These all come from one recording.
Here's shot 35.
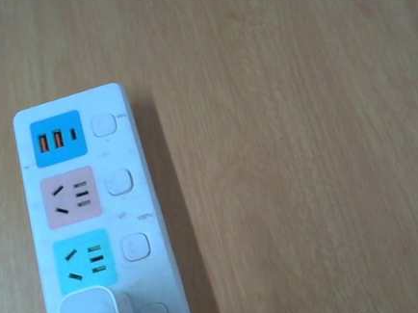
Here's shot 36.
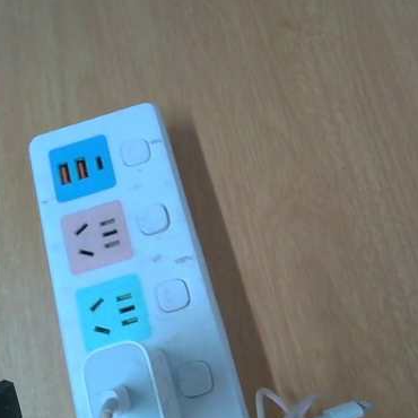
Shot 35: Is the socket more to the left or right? Left
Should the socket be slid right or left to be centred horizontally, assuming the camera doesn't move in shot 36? Right
